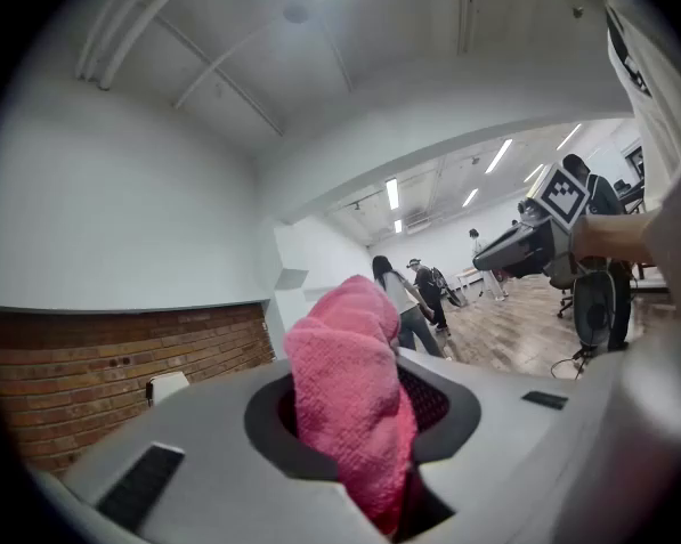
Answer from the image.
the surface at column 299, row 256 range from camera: 167.1cm
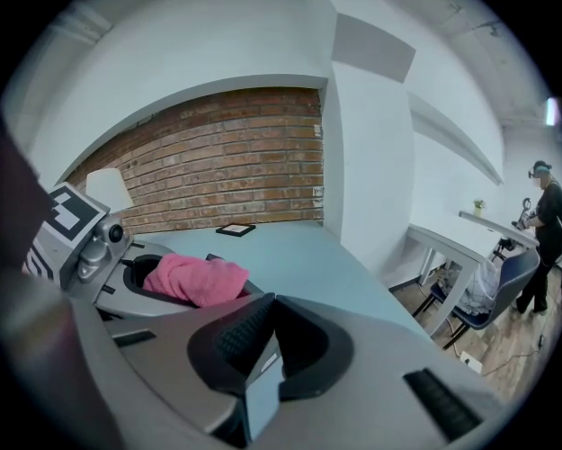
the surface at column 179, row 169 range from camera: 55.8cm
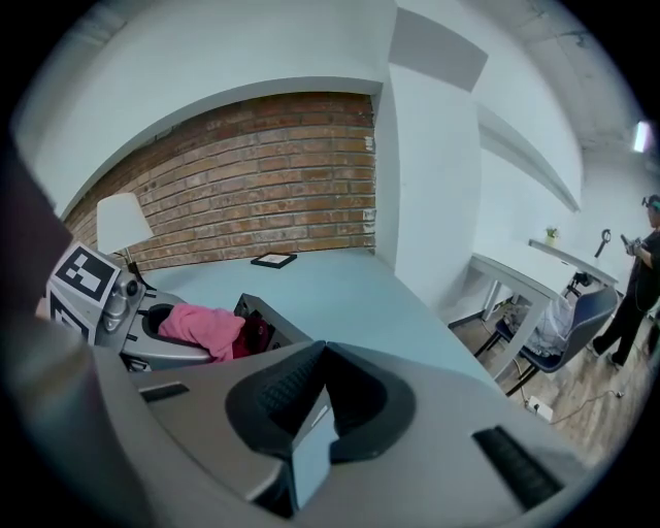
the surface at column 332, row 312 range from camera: 31.3cm
